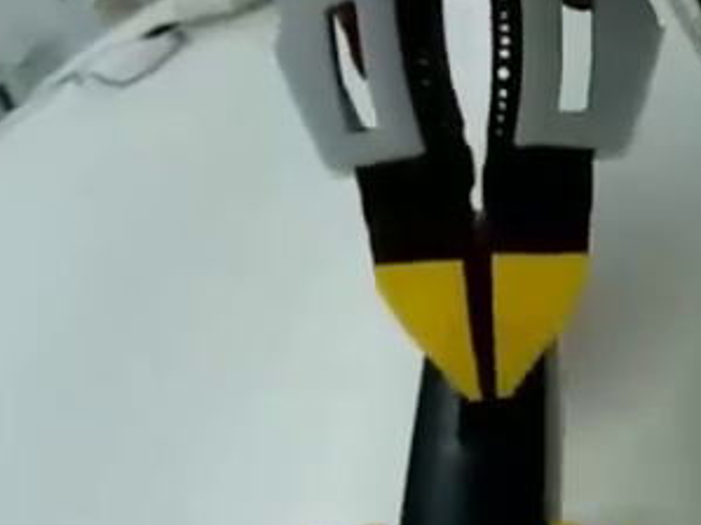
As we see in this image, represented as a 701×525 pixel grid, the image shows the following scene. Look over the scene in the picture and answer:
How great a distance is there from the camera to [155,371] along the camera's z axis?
20.3 centimetres

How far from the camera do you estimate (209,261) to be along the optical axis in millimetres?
242

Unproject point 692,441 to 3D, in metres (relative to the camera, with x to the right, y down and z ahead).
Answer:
(0.098, 0.054, 0.113)

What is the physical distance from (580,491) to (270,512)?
0.096 meters

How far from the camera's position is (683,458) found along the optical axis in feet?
0.366

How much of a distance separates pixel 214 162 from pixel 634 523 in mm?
300

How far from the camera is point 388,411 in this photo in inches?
6.18

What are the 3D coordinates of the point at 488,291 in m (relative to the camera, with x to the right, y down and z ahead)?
(0.033, 0.007, 0.115)

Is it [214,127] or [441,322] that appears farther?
[214,127]

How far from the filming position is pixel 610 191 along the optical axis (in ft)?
0.637

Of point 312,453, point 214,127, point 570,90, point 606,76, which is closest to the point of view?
point 606,76

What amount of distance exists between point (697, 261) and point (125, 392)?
0.799 feet

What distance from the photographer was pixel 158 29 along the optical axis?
71.0 centimetres

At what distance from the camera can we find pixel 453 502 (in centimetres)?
11.8

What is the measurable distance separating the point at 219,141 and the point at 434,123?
0.268m

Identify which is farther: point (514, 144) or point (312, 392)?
point (312, 392)

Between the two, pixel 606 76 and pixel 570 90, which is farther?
pixel 570 90

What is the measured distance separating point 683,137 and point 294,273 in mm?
203

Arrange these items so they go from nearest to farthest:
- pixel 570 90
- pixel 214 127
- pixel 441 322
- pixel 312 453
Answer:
pixel 441 322
pixel 312 453
pixel 570 90
pixel 214 127

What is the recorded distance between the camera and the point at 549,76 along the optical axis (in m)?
0.087

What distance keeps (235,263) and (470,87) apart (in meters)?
0.177

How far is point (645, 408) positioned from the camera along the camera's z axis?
12.6 cm

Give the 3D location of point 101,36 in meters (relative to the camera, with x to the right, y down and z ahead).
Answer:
(-0.652, -0.544, 1.035)
